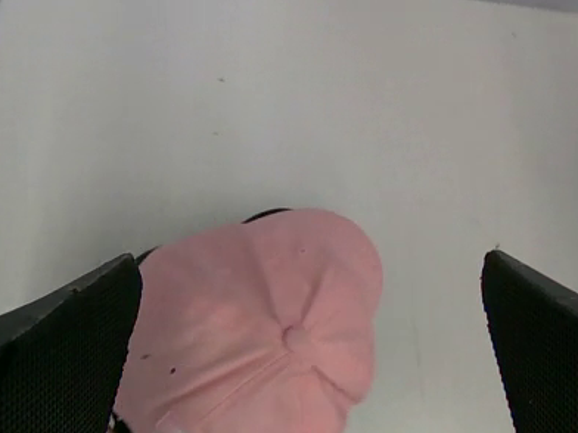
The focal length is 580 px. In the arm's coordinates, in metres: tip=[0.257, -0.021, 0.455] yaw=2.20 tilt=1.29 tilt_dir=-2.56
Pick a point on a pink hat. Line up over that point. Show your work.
Pink hat: at (249, 364)
Going straight down, the gripper lands at: (249, 348)
Gap right in the picture ≈ 0.001 m
Gap up in the picture ≈ -0.008 m
Picture right, in the arm's axes = (cos(yaw), sin(yaw)) = (cos(2.20), sin(2.20)) = (-0.589, 0.808)
Picture up, in the arm's axes = (-sin(yaw), cos(yaw)) = (-0.808, -0.589)
Move = gap right × picture right + gap up × picture up = 0.001 × (-0.589, 0.808) + (-0.008) × (-0.808, -0.589) = (0.006, 0.006) m
Target = tip + move = (0.257, -0.021) + (0.006, 0.006) = (0.263, -0.015) m
Length of the move = √(0.006² + 0.006²) = 0.008 m
Lined up to begin with (within 0.02 m)? 0.008 < 0.02, so yes
